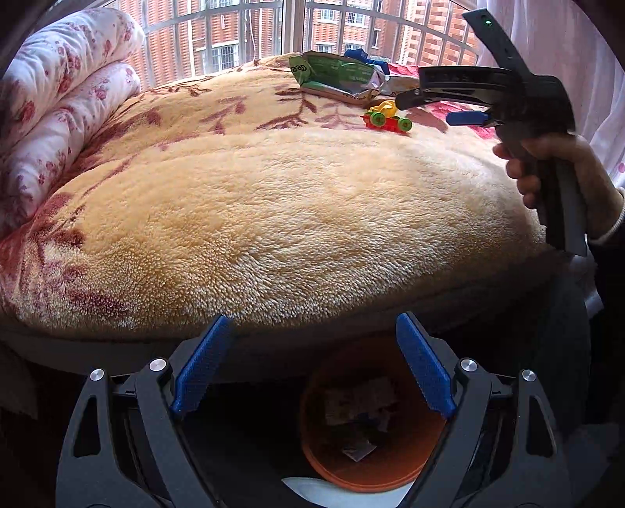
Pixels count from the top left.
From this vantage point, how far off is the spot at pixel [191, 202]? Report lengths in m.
0.135 meters
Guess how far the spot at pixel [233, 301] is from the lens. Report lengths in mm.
123 millimeters
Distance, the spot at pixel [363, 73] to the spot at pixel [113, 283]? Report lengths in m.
0.420 meters
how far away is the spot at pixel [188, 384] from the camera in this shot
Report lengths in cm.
6.4 centimeters
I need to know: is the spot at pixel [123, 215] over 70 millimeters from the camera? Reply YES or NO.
YES
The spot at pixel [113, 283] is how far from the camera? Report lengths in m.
0.106 meters
